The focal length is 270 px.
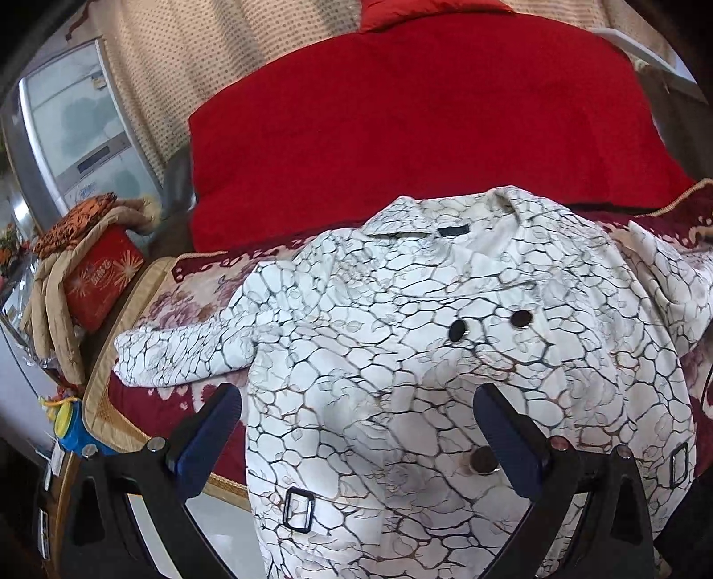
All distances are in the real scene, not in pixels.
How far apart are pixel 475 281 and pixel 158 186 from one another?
131.7 centimetres

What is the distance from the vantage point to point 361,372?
238mm

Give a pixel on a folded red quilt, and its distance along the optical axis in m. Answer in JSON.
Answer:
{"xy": [424, 134], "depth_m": 0.445}

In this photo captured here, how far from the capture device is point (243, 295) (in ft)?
1.14

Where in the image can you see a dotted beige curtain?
(178, 67)

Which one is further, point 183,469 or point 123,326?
point 123,326

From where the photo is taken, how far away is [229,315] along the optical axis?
0.34 metres

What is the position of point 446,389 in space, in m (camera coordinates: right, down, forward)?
(0.072, 0.065, 0.202)

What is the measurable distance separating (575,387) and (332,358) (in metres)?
0.21

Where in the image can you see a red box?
(98, 285)

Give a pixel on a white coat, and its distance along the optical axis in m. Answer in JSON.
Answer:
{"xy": [401, 356], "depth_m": 0.244}

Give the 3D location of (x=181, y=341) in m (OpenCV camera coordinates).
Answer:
(-0.258, 0.052, 0.347)

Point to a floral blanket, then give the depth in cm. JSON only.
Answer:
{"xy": [178, 294], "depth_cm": 53.9}

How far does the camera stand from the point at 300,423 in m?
0.21

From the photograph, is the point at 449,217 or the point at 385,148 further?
the point at 385,148

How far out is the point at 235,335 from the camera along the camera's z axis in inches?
11.00

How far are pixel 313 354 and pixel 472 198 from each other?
0.35 meters

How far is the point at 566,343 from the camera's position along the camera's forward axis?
17.5cm

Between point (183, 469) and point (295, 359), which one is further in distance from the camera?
point (295, 359)

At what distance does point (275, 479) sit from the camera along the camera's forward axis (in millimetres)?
195

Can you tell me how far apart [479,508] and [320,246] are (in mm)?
330

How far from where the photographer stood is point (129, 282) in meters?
0.59
